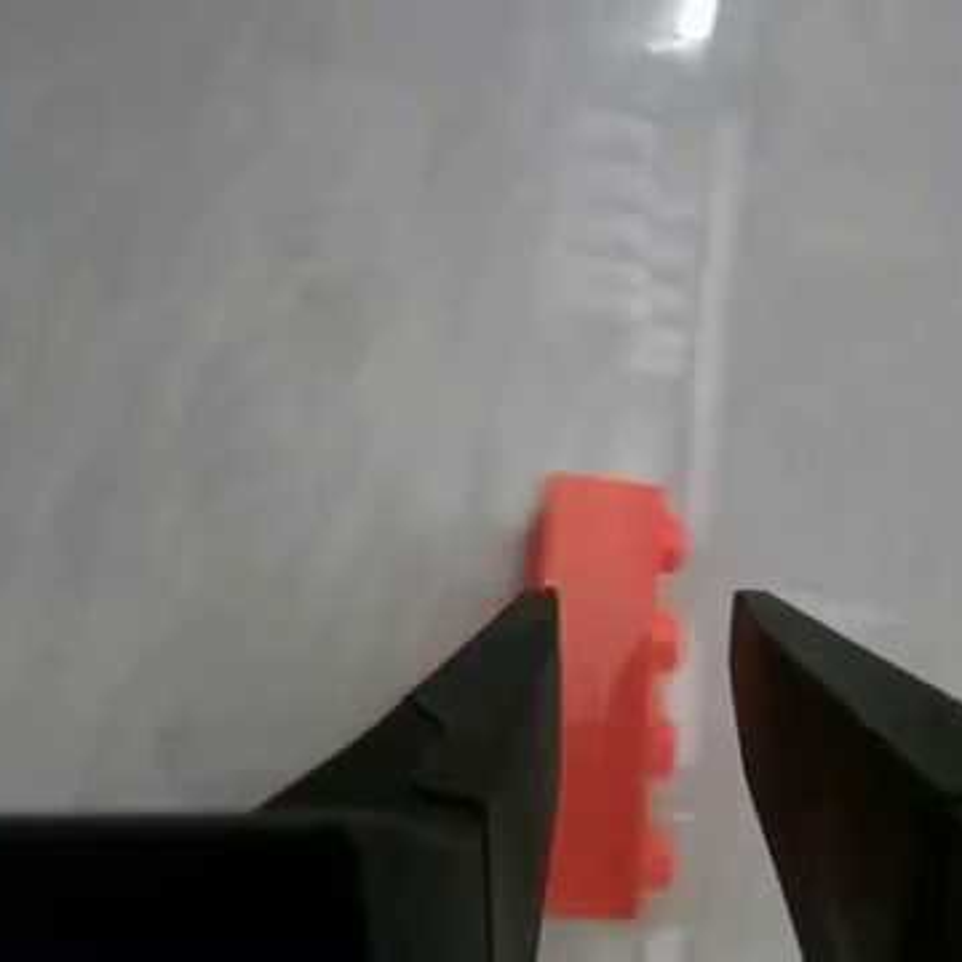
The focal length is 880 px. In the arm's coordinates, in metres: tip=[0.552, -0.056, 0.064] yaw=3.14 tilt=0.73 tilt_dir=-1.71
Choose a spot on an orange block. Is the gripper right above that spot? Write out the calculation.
Orange block: pixel (607, 535)
Going straight down, the gripper lands at: (614, 663)
Error right in the image: about 0.000 m
Error up in the image: about 0.020 m
Image right, in the arm's axes = (cos(yaw), sin(yaw)) = (cos(3.14), sin(3.14)) = (-1.000, 0.002)
Image up, in the arm's axes = (-sin(yaw), cos(yaw)) = (-0.002, -1.000)
Move = error right * image right + error up * image up = 0.000 * (-1.000, 0.002) + 0.020 * (-0.002, -1.000) = (0.000, -0.020) m
New position = tip + move = (0.552, -0.056) + (0.000, -0.020) = (0.552, -0.076) m
Distance to move = sqrt(0.000^2 + (-0.020)^2) = 0.02000 m
Lined up (within 0.02 m)? 0.02000 >= 0.02, so no
